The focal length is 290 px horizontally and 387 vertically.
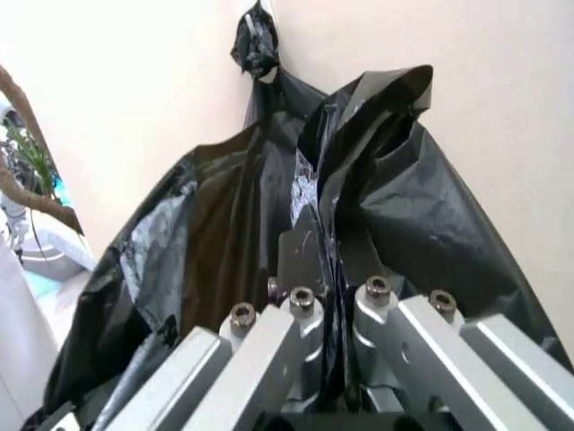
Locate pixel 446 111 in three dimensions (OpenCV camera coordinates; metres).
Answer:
(0.216, -0.103, 0.378)

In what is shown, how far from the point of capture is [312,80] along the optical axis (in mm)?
426

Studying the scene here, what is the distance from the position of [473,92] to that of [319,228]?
14.26 inches

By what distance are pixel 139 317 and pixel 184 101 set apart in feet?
1.269

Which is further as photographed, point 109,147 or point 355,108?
point 109,147

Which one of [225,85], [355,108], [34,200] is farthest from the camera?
[34,200]

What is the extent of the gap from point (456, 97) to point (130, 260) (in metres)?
0.397

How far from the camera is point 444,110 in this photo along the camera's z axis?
0.379m

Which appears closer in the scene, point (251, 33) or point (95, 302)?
point (95, 302)

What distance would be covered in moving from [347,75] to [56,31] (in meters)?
0.550

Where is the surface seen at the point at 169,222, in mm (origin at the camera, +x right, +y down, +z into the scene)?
(-74, 3, 192)

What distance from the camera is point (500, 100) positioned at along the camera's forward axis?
1.170 feet

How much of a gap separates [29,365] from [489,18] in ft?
4.376

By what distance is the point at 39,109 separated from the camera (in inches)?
23.84

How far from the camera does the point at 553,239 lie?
14.74 inches

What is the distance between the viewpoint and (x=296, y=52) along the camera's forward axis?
42.4cm

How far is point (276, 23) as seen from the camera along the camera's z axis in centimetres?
42.4

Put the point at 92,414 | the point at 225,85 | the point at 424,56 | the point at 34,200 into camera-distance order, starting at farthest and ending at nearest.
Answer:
the point at 34,200
the point at 225,85
the point at 424,56
the point at 92,414

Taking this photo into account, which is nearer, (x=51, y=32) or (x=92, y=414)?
(x=92, y=414)

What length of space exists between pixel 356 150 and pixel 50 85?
705 millimetres

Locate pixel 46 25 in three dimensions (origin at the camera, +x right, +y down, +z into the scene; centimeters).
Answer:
(-44.8, -27.1, 54.6)

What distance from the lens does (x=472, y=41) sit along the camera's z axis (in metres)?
0.352

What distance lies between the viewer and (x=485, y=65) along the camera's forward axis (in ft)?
1.157
